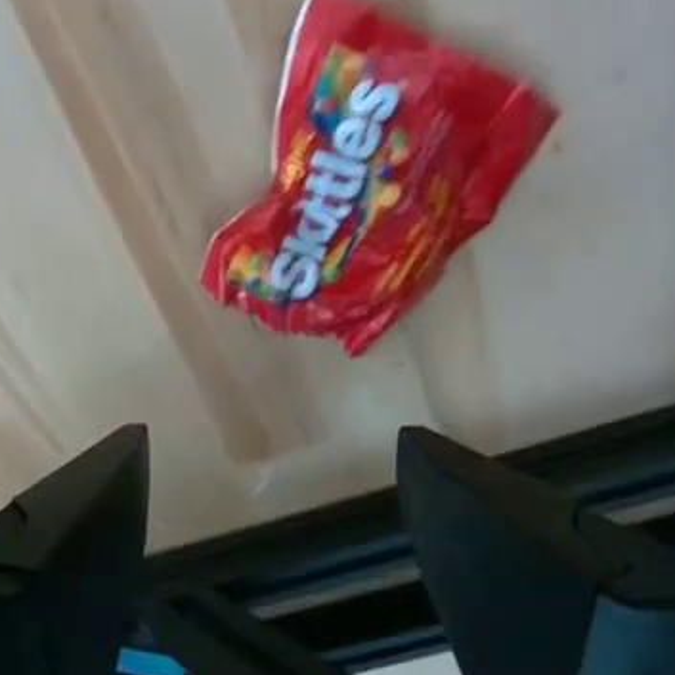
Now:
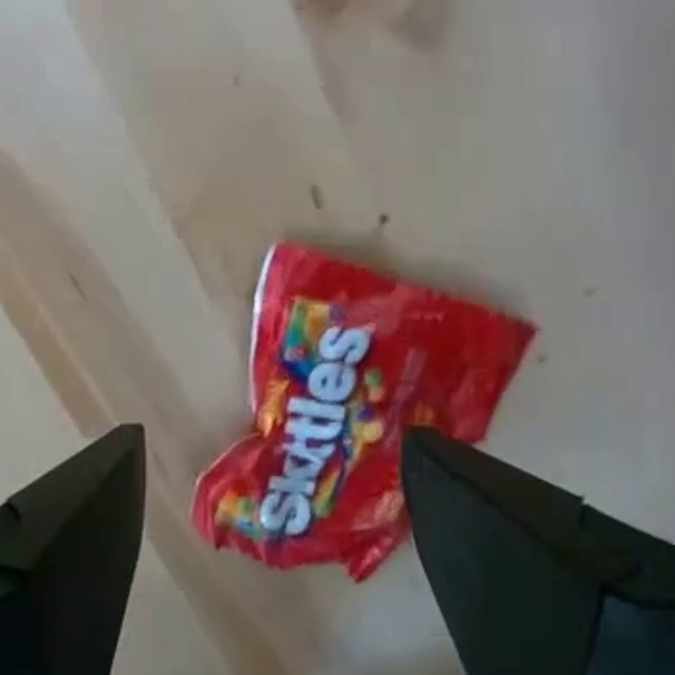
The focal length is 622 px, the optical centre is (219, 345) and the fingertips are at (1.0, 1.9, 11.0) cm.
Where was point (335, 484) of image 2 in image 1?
[345, 250]
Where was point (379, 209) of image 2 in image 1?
out of view
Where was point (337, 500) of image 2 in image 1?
[345, 267]
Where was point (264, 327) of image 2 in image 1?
[296, 75]
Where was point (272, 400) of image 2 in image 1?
[297, 151]
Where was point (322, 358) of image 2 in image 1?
[350, 112]
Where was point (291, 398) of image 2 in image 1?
[315, 151]
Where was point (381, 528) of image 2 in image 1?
[381, 302]
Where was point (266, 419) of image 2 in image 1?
[289, 172]
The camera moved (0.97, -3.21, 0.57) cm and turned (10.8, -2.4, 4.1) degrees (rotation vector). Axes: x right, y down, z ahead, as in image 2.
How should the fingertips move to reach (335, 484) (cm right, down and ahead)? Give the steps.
Same point in image 1: (345, 250)
Lens distortion: small
With the camera's turn undone = (345, 250) rotated by (-10.8, 2.4, -4.1) degrees = (368, 358)
Disparity in y = 358 − 484 = -126 px
Pixels from centre = 358 − 345 = 13 px
Depth = (focal length × move down − pixels from centre × move ahead) / disparity = (622 × (-3.21) − 13 × 0.57) / (-126) = (-1996.62 − 7.41) / (-126) = -2004.03 / (-126) = 15.9 cm
Right of the camera = (x − centre x) × depth / focal length = (335 − 219) × 15.9 / 622 = 3.0 cm
Down from the camera = (y − centre y) × depth / focal length = (484 − 345) × 15.9 / 622 = 3.6 cm
Offset = (right, down, depth) − fingertips = (3.0, 3.6, 15.9) − (1.0, 1.9, 11.0) = (2.0, 1.7, 4.9) cm
Between the fingers? no
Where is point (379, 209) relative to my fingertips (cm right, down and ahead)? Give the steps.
Same point in image 1: out of view, so can't triangulate
Depth ≈ 14.6 cm
Right of the camera = (x − centre x) × depth / focal length = (379 − 219) × 14.6 / 622 = 3.8 cm
Down from the camera = (y − centre y) × depth / focal length = (209 − 345) × 14.6 / 622 = -3.2 cm
Offset = (right, down, depth) − fingertips = (3.8, -3.2, 14.6) − (1.0, 1.9, 11.0) = (2.8, -5.1, 3.6) cm
Between the fingers? no
